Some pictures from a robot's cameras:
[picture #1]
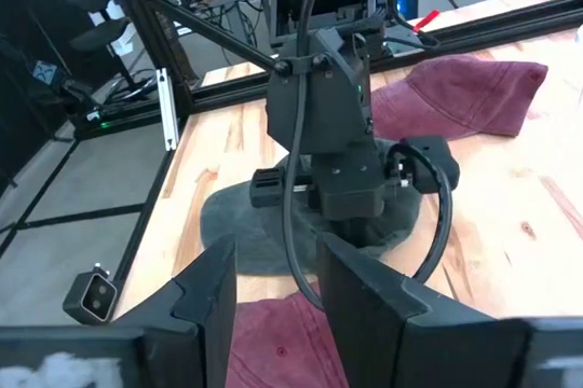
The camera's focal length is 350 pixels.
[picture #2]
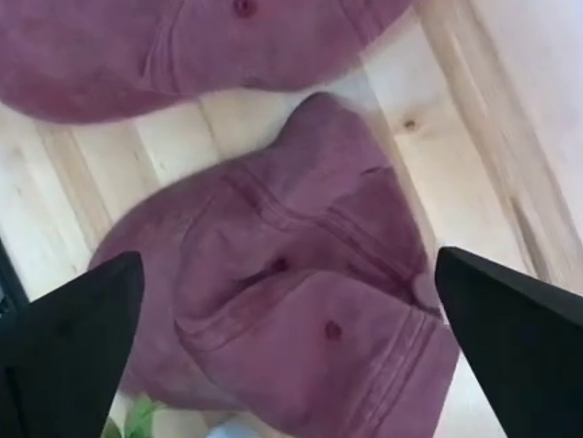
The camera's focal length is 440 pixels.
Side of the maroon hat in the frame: left.
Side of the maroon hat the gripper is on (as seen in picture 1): left
